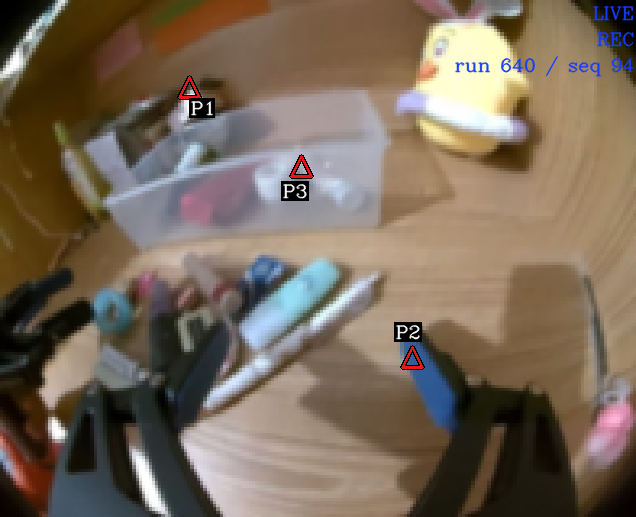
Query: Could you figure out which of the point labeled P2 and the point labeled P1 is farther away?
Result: point labeled P1
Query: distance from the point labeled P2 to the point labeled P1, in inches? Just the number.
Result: 17.4
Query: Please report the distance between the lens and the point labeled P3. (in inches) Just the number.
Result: 5.9
